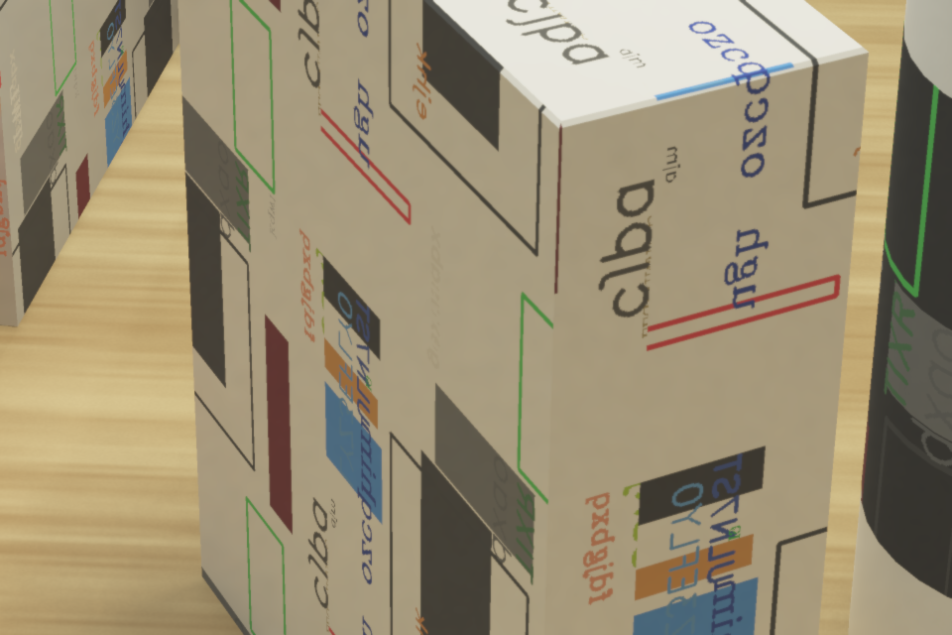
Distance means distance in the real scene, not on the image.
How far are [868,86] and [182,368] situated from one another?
242 millimetres

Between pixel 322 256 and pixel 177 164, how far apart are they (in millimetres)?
288

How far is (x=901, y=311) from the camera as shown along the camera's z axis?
2.248ft

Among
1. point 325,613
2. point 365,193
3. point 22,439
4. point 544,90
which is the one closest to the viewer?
point 544,90

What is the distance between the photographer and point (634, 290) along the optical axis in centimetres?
56.1

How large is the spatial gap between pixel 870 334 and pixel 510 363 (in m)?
0.299

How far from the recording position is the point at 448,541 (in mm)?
623

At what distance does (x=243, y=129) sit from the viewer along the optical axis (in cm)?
67.0

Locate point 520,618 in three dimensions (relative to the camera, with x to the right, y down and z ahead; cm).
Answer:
(0.8, 5.5, 60.1)

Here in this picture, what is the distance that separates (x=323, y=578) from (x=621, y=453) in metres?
0.131

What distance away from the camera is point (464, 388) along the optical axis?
59.8 cm

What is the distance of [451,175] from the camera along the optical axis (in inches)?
22.84

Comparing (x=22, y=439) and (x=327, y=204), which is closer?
(x=327, y=204)

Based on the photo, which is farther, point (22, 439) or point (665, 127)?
point (22, 439)

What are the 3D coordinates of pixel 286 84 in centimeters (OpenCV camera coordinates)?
(-3.7, -4.5, 64.3)

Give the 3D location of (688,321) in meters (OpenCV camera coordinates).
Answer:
(0.037, 0.001, 0.571)

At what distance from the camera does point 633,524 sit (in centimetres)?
58.9

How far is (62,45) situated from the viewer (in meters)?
0.868

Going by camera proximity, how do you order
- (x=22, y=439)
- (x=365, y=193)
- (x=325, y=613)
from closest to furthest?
(x=365, y=193) < (x=325, y=613) < (x=22, y=439)

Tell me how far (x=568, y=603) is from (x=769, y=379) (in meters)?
0.054

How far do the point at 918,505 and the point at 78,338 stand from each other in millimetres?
252

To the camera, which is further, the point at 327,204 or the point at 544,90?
the point at 327,204

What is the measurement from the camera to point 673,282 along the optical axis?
564 millimetres
